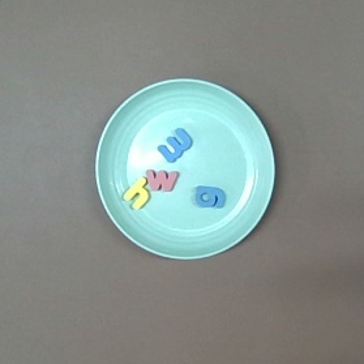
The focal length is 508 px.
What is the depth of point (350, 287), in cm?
61.0
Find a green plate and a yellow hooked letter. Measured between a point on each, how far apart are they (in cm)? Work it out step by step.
Green plate: pixel (236, 223), depth ~ 58.2 cm
Yellow hooked letter: pixel (136, 193), depth ~ 58.1 cm
Difference across the image ~ 12.0 cm
Depth difference = 58.2 - 58.1 = 0.1 cm
Total distance = sqrt(difference across the image**2 + depth difference**2) = sqrt(12.0**2 + 0.1**2) = 12.0 cm
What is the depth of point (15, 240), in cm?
60.0
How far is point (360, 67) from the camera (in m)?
0.571
